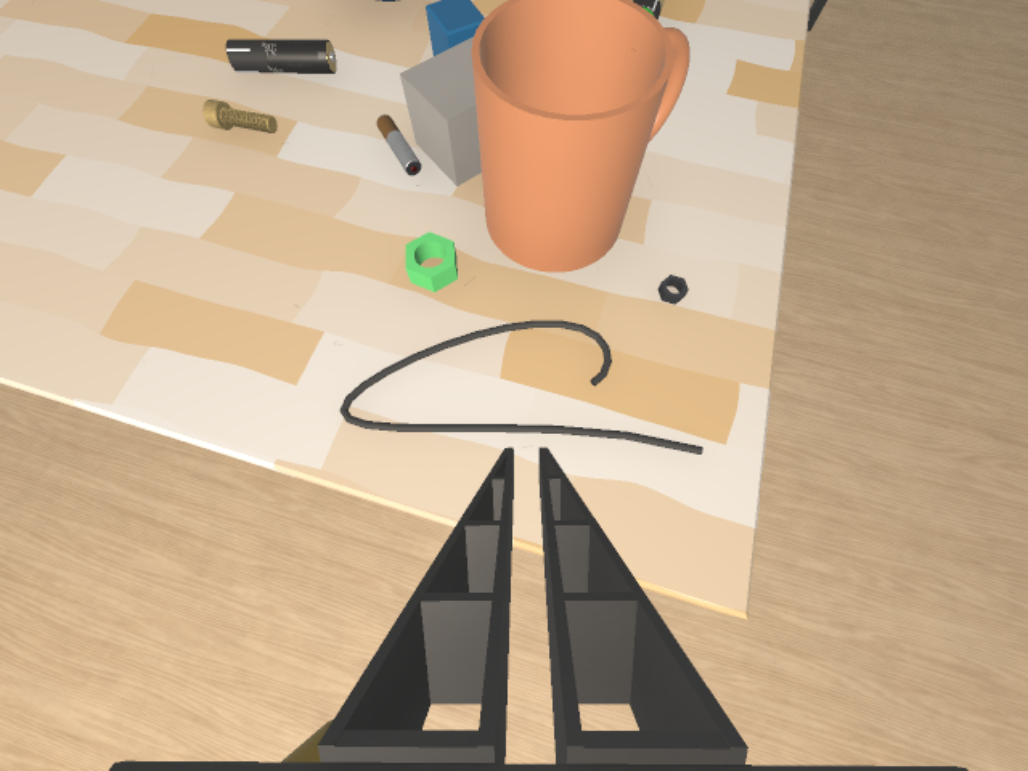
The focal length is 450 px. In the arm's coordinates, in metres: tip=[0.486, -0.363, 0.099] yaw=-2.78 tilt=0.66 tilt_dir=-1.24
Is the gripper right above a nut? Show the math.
Nut: pixel (677, 285)
Where the gripper would land if it went straight down: (522, 497)
Gap right in the image ≈ 0.084 m
Gap up in the image ≈ 0.110 m
Image right, in the arm's axes = (cos(yaw), sin(yaw)) = (cos(-2.78), sin(-2.78)) = (-0.935, -0.354)
Image up, in the arm's axes = (-sin(yaw), cos(yaw)) = (0.354, -0.935)
Move = gap right · image right + gap up · image up = 0.084 · (-0.935, -0.354) + 0.110 · (0.354, -0.935) = (-0.040, -0.133) m
Goal = tip + move = (0.486, -0.363) + (-0.040, -0.133) = (0.446, -0.496) m
Distance to move = √((-0.040)² + (-0.133)²) = 0.139 m
Lined up (within 0.02 m)? 0.139 ≥ 0.02, so no
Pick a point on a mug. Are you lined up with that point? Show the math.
Mug: pixel (569, 159)
Where the gripper would land if it went straight down: (522, 497)
Gap right in the image ≈ 0.019 m
Gap up in the image ≈ 0.121 m
Image right, in the arm's axes = (cos(yaw), sin(yaw)) = (cos(-2.78), sin(-2.78)) = (-0.935, -0.354)
Image up, in the arm's axes = (-sin(yaw), cos(yaw)) = (0.354, -0.935)
Move = gap right · image right + gap up · image up = 0.019 · (-0.935, -0.354) + 0.121 · (0.354, -0.935) = (0.025, -0.120) m
Goal = tip + move = (0.486, -0.363) + (0.025, -0.120) = (0.511, -0.483) m
Distance to move = √(0.025² + (-0.120)²) = 0.123 m
Lined up (within 0.02 m)? 0.123 ≥ 0.02, so no
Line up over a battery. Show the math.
Battery: pixel (399, 145)
Where the gripper would land if it went straight down: (522, 497)
Gap right in the image ≈ -0.071 m
Gap up in the image ≈ 0.204 m
Image right, in the arm's axes = (cos(yaw), sin(yaw)) = (cos(-2.78), sin(-2.78)) = (-0.935, -0.354)
Image up, in the arm's axes = (-sin(yaw), cos(yaw)) = (0.354, -0.935)
Move = gap right · image right + gap up · image up = -0.071 · (-0.935, -0.354) + 0.204 · (0.354, -0.935) = (0.139, -0.166) m
Goal = tip + move = (0.486, -0.363) + (0.139, -0.166) = (0.625, -0.529) m
Distance to move = √(0.139² + (-0.166)²) = 0.217 m
Lined up already (within 0.02 m)? 0.217 ≥ 0.02, so no
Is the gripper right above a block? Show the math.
Block: pixel (452, 23)
Where the gripper would land if it went straight down: (522, 497)
Gap right in the image ≈ -0.039 m
Gap up in the image ≈ 0.275 m
Image right, in the arm's axes = (cos(yaw), sin(yaw)) = (cos(-2.78), sin(-2.78)) = (-0.935, -0.354)
Image up, in the arm's axes = (-sin(yaw), cos(yaw)) = (0.354, -0.935)
Move = gap right · image right + gap up · image up = -0.039 · (-0.935, -0.354) + 0.275 · (0.354, -0.935) = (0.134, -0.243) m
Goal = tip + move = (0.486, -0.363) + (0.134, -0.243) = (0.620, -0.606) m
Distance to move = √(0.134² + (-0.243)²) = 0.277 m
Lined up (within 0.02 m)? 0.277 ≥ 0.02, so no
